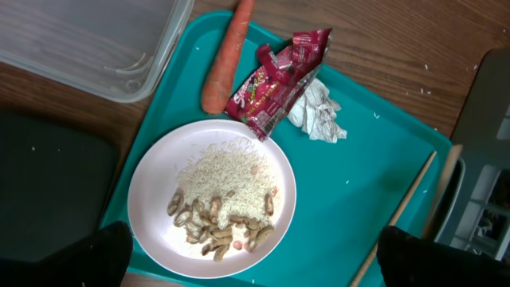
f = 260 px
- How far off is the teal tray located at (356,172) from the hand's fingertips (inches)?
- Roughly 11.4 in.
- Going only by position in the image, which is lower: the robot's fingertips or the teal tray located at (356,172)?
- The robot's fingertips.
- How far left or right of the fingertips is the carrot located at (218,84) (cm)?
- 3.6 cm to the left.
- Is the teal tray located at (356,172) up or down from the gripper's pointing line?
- Down.
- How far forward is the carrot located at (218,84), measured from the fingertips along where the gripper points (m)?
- Roughly 0.189 m.
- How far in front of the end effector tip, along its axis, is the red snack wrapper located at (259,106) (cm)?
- Roughly 20.4 cm.
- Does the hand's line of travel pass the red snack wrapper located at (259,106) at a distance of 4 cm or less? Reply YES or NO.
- YES.
